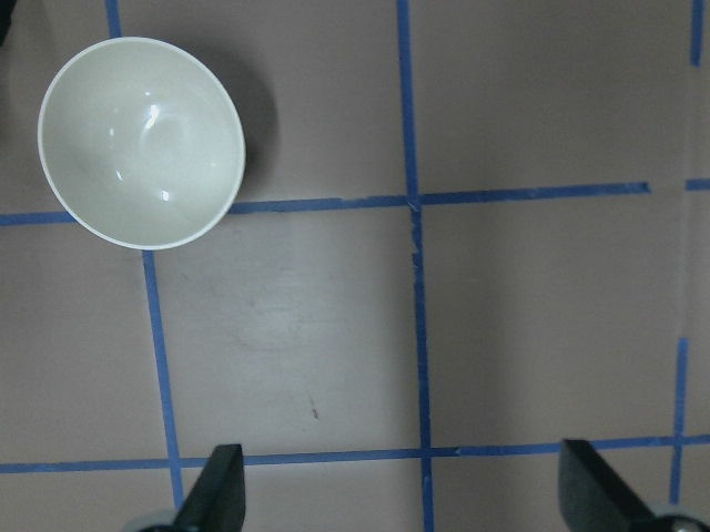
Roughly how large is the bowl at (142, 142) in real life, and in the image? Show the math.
Physical size: about 15.4 cm
Edge pixels: (63, 65), (219, 221)
Apparent size = sqrt((219 - 63)^2 + (221 - 65)^2) = 221 px
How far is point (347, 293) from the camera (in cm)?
46.6
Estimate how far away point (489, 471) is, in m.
0.50
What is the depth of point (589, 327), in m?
0.47
